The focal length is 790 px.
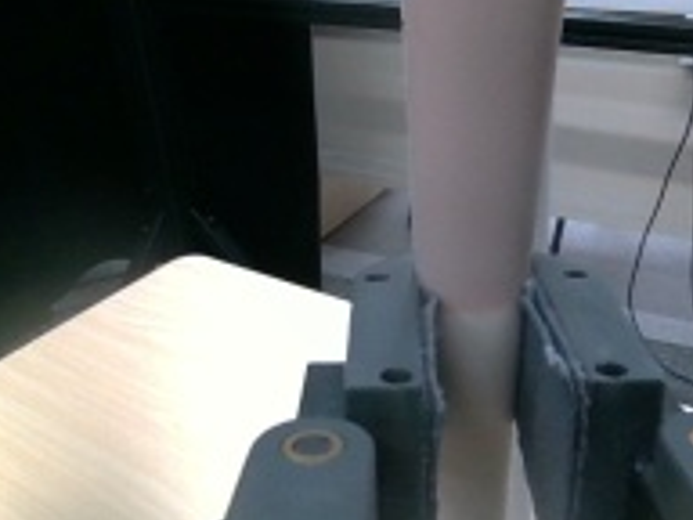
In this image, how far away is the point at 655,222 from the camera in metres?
1.522

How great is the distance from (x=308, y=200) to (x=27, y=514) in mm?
1158

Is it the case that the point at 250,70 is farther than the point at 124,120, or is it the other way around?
the point at 124,120

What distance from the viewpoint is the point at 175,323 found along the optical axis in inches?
25.34

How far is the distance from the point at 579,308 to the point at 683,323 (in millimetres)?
1743

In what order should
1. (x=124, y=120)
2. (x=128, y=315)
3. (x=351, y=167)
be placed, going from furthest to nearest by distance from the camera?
(x=351, y=167) → (x=124, y=120) → (x=128, y=315)

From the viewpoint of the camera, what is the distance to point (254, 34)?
4.777ft

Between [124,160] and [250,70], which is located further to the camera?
[124,160]

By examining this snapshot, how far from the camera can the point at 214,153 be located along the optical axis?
1.657 metres

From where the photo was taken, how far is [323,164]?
193.2 centimetres

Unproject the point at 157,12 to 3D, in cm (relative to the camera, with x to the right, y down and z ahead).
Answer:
(-35.7, -47.0, 152.5)

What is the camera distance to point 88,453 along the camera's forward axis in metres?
0.517

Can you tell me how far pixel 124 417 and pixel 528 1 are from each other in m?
0.518

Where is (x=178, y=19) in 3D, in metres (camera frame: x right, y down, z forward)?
(-0.318, -0.459, 1.533)

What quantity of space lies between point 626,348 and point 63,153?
1.607 metres

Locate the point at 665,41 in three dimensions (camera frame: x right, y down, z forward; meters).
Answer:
(0.419, -0.286, 1.005)

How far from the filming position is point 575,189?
5.212 feet

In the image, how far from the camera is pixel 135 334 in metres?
0.636

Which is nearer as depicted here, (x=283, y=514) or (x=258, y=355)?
(x=283, y=514)

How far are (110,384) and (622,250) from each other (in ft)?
4.830

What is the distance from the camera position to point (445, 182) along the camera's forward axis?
3.35 inches

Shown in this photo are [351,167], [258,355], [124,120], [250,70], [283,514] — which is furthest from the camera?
[351,167]

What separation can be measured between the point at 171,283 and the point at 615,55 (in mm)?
1039
